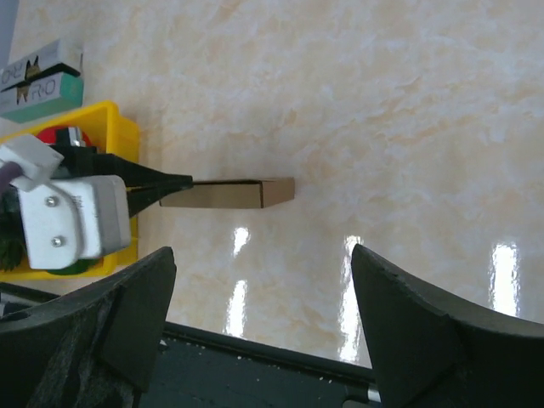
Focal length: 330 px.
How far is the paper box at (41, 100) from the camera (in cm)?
55.6
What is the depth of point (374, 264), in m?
0.119
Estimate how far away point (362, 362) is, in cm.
34.5
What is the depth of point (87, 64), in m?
0.599
